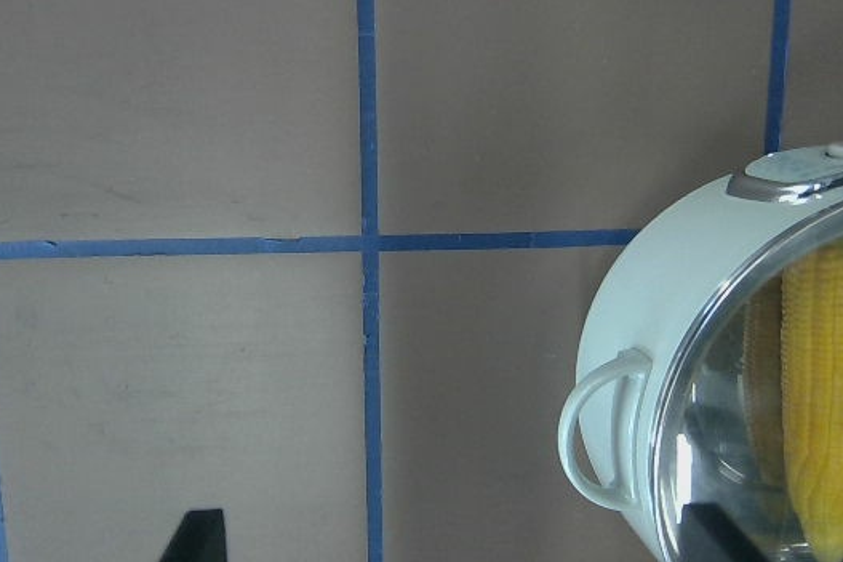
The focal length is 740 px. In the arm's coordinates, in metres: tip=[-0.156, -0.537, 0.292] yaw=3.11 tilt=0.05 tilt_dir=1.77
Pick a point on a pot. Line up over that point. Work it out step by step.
Pot: pixel (656, 399)
Going straight down, the gripper lands at: (403, 279)
Gap right in the image ~ 0.105 m
Gap up in the image ~ -0.030 m
Image right, in the arm's axes = (cos(yaw), sin(yaw)) = (cos(3.11), sin(3.11)) = (-1.000, 0.032)
Image up, in the arm's axes = (-sin(yaw), cos(yaw)) = (-0.032, -1.000)
Move = gap right * image right + gap up * image up = 0.105 * (-1.000, 0.032) + (-0.030) * (-0.032, -1.000) = (-0.104, 0.033) m
Goal = tip + move = (-0.156, -0.537) + (-0.104, 0.033) = (-0.260, -0.504) m
Distance to move = sqrt((-0.104)**2 + 0.033**2) = 0.109 m
Lined up already (within 0.02 m)? 0.109 >= 0.02, so no
